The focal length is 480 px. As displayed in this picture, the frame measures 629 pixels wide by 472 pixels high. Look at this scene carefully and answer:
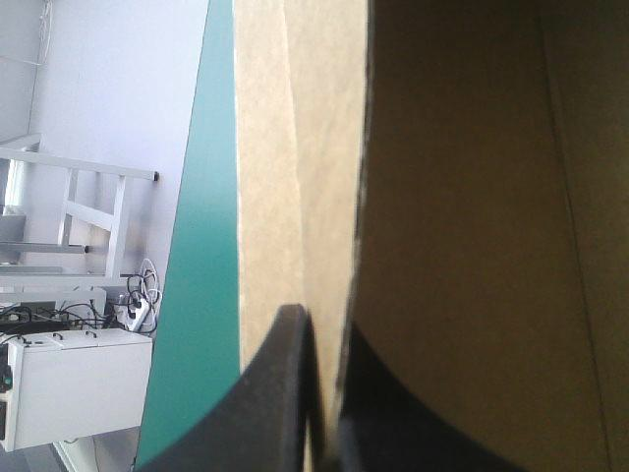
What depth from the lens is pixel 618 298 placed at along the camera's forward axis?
8.28 inches

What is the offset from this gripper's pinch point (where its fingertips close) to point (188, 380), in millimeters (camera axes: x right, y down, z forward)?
(-120, 132, 354)

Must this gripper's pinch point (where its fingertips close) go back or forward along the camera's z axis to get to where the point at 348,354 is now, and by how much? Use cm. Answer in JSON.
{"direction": "back", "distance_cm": 2.9}

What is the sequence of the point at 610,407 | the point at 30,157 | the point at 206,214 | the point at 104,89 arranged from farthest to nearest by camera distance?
1. the point at 104,89
2. the point at 30,157
3. the point at 206,214
4. the point at 610,407

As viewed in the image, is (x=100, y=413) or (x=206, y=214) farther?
(x=100, y=413)

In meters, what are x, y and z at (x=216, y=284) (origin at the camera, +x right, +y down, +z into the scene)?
(-0.087, 0.067, 0.448)

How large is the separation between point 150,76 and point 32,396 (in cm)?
145.1

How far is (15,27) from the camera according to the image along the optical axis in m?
3.476

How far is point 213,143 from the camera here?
468mm

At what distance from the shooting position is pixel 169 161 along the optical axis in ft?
7.029

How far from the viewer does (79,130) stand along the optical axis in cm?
296.1

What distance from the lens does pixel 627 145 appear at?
8.40 inches

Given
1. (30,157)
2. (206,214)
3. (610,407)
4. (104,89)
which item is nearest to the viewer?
(610,407)

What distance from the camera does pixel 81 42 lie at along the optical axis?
3043 millimetres

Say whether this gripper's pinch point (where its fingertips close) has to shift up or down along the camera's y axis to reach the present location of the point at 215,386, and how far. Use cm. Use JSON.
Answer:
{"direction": "down", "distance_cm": 12.6}

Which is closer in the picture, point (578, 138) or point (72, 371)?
point (578, 138)

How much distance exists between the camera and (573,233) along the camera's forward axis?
0.728ft

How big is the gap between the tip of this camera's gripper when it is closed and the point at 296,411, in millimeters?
46

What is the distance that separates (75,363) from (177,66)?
1.299 m

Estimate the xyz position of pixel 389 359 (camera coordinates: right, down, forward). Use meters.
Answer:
(0.028, 0.052, 0.173)

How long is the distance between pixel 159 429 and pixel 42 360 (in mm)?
1632

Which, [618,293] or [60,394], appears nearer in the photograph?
[618,293]

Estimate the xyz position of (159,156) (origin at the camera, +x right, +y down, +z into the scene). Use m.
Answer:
(-0.682, -0.249, 2.203)

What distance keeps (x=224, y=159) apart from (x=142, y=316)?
1957 millimetres

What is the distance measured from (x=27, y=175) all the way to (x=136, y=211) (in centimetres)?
175.9

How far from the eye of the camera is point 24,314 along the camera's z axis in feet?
7.432

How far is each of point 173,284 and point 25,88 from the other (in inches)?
150.10
